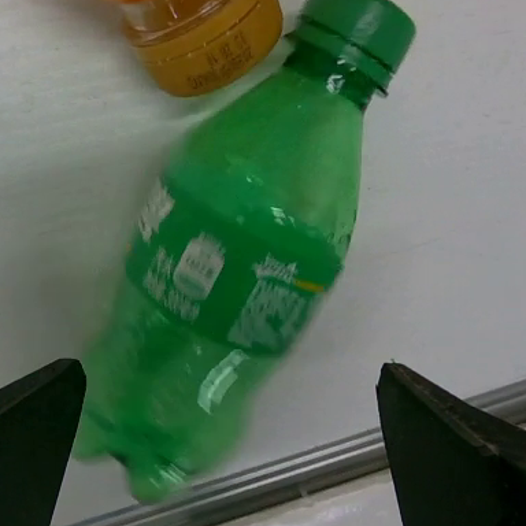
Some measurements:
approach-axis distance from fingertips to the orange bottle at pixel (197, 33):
2.0 inches
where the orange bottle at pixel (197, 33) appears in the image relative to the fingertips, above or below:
above
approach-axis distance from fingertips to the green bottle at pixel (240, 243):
0.6 inches
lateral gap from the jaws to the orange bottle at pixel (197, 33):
left by 0.3 inches
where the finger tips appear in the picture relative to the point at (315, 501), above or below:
above
